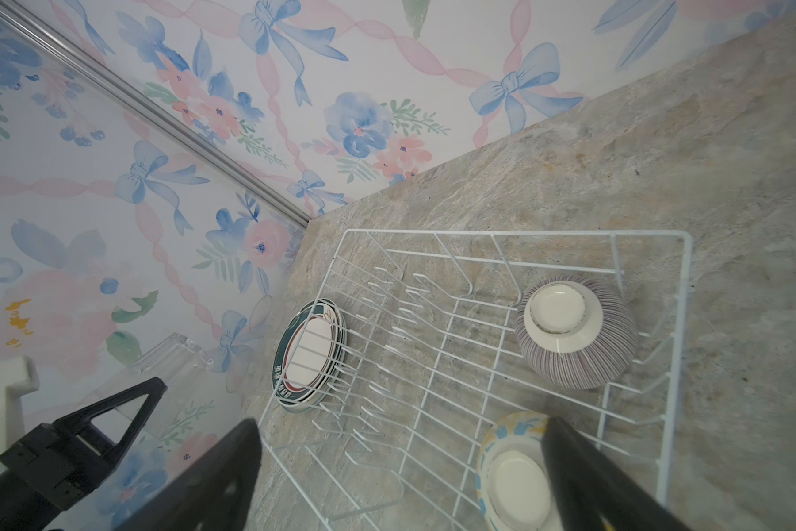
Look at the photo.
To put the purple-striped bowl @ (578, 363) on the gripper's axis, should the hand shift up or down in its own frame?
Down.
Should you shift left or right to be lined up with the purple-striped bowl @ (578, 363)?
Right.
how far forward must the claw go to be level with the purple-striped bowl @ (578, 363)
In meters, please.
0.143 meters.
